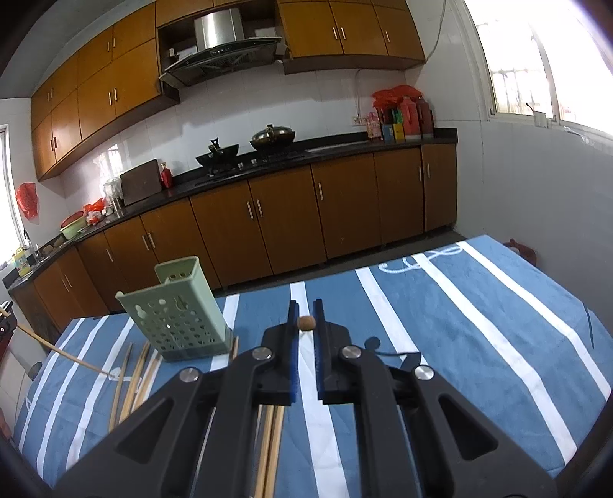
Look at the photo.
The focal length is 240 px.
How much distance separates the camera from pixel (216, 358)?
It's 31.2 cm away.

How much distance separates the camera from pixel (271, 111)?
It's 162.8 cm away.

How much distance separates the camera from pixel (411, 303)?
It's 34.8 cm away.

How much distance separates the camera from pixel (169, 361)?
It's 30.8 cm away.

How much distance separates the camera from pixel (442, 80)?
It's 122.6 cm away.

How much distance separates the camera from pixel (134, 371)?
It's 28.1 cm away.

